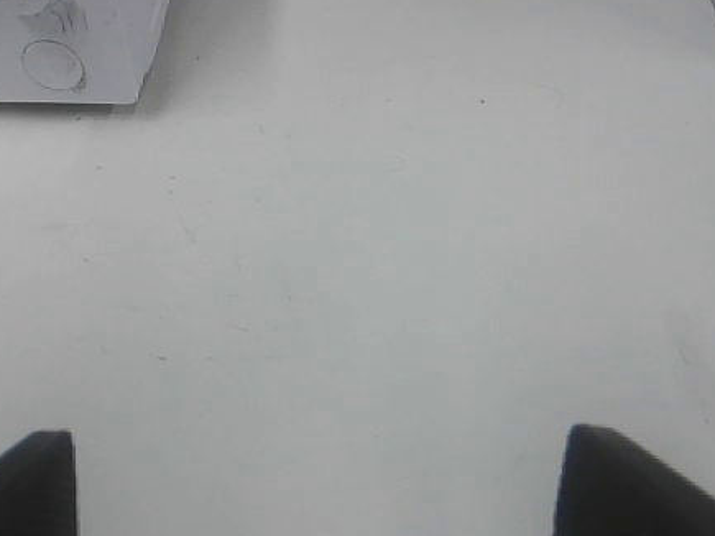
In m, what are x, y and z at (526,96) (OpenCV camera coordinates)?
(0.113, -0.115, 0.560)

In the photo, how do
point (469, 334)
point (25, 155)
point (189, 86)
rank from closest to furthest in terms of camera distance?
1. point (469, 334)
2. point (25, 155)
3. point (189, 86)

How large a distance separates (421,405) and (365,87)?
0.25 metres

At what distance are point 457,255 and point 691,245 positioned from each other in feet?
0.43

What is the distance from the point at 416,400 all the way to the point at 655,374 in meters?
0.12

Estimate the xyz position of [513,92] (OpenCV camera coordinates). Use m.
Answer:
(0.105, -0.118, 0.562)

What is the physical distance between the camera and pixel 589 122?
54.5 cm

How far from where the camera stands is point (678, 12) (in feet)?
2.07

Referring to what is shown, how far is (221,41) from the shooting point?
58.9 centimetres

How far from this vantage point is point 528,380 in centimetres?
41.4

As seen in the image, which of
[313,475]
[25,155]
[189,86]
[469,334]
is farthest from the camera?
[189,86]

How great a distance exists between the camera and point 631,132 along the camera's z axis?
1.772ft

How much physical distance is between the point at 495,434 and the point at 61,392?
21.3cm

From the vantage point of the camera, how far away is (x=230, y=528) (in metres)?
0.36

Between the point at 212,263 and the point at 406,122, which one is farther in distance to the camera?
the point at 406,122

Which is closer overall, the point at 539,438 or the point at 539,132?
the point at 539,438

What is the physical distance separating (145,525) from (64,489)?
26.7 centimetres

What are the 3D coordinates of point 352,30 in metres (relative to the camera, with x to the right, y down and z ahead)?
(-0.004, -0.174, 0.603)

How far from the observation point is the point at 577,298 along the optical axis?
44.9cm

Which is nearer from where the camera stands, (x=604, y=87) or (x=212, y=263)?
(x=212, y=263)

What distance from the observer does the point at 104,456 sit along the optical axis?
1.245ft

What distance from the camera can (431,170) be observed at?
1.675 feet

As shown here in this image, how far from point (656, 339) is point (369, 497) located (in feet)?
0.57
